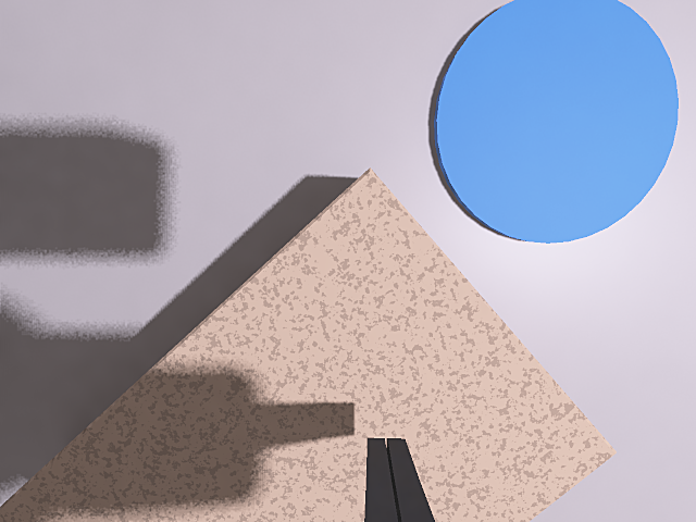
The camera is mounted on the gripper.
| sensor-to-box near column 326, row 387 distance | 4 in. |
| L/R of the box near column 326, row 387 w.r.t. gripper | Left. |
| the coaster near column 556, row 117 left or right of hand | Right. |
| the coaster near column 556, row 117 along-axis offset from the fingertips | 2 in. |
